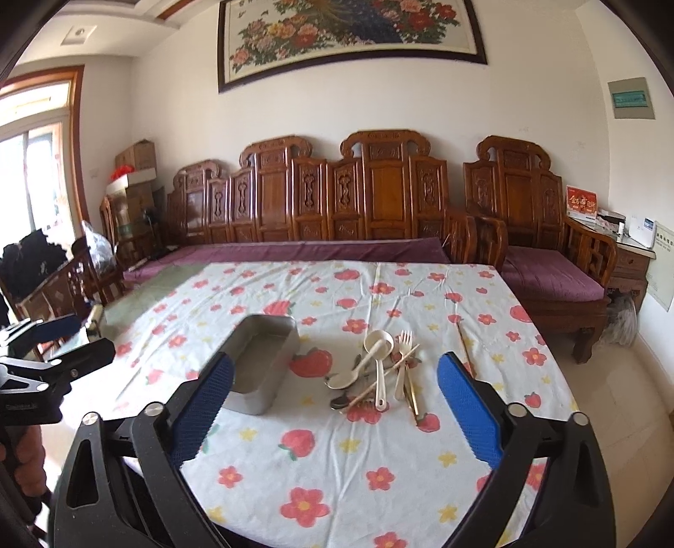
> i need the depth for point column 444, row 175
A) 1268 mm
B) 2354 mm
A
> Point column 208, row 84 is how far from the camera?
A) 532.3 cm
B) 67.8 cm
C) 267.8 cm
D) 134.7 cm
D
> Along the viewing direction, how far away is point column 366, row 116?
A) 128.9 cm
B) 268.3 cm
A
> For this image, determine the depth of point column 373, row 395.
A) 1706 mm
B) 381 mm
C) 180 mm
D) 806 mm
B
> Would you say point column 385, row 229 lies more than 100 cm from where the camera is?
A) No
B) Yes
B
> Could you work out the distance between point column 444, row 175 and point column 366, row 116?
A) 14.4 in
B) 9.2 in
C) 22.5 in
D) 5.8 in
C
